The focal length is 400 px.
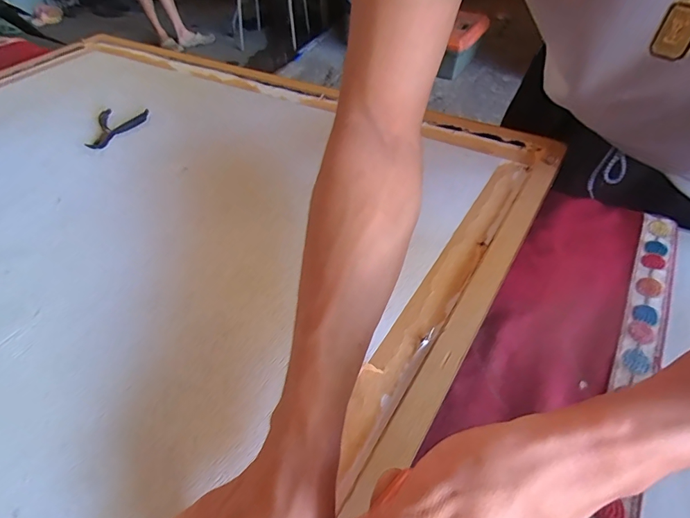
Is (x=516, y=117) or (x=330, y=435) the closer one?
(x=330, y=435)

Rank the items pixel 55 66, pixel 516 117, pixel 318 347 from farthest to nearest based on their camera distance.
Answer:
1. pixel 55 66
2. pixel 516 117
3. pixel 318 347

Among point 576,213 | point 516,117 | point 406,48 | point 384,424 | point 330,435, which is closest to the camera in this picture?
point 330,435

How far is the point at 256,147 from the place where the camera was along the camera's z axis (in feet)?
1.778

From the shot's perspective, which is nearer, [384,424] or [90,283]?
[384,424]

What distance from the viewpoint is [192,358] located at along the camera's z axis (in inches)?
12.28

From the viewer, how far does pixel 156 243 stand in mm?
403

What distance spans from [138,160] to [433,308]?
0.424 metres

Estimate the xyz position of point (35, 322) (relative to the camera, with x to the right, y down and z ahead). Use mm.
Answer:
(-272, 57, 335)

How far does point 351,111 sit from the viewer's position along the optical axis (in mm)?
278

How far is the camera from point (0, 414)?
0.277m

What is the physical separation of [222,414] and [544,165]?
0.448 metres

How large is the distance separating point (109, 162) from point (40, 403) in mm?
334

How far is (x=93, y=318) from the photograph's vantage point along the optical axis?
33.8 centimetres

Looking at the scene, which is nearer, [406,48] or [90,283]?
[406,48]

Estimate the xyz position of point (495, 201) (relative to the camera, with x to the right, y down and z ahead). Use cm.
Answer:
(16.7, -6.2, 46.0)

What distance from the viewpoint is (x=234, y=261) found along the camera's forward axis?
38.8 cm

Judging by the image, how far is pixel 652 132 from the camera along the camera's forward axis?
0.314 m

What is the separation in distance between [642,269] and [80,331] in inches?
20.40

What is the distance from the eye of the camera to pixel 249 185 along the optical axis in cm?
47.9

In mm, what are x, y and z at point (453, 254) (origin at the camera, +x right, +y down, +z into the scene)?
(106, -3, 401)

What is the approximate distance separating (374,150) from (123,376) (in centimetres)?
25.5

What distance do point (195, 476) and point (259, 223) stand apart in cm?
25.5
